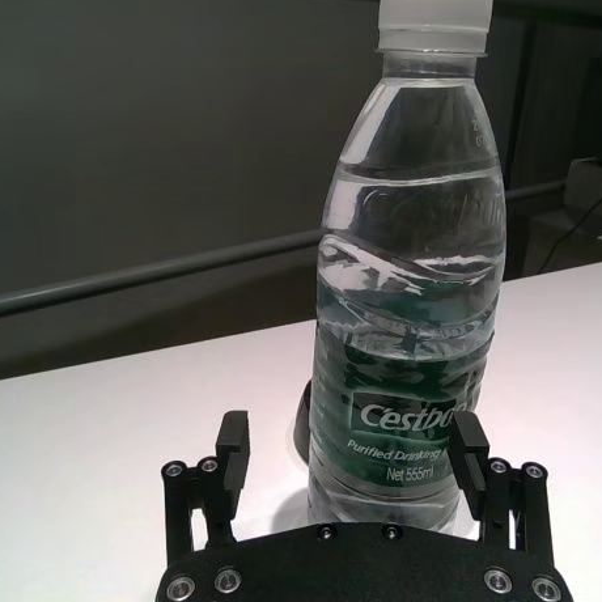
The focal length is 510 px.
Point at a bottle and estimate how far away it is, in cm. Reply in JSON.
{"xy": [414, 275], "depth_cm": 14.9}
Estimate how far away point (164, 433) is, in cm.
30.0
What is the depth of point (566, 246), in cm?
98.4
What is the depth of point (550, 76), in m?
1.21
